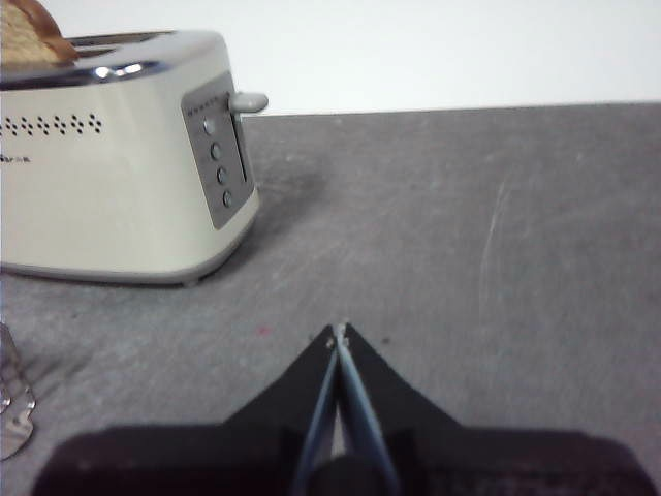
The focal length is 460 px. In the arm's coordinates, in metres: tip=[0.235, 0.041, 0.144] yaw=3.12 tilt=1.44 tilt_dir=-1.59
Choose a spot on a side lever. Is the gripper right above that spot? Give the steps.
Side lever: at (249, 101)
Going straight down, the gripper lands: below the image
Error right in the image ≈ -0.071 m
Error up in the image ≈ 0.290 m
Image right, in the arm's axes = (cos(yaw), sin(yaw)) = (cos(3.12), sin(3.12)) = (-1.000, 0.022)
Image up, in the arm's axes = (-sin(yaw), cos(yaw)) = (-0.022, -1.000)
Move = error right × image right + error up × image up = -0.071 × (-1.000, 0.022) + 0.290 × (-0.022, -1.000) = (0.065, -0.292) m
Target = tip + move = (0.235, 0.041) + (0.065, -0.292) = (0.300, -0.251) m
Length of the move = √(0.065² + (-0.292)²) = 0.299 m
Lined up (within 0.02 m)? 0.299 ≥ 0.02, so no
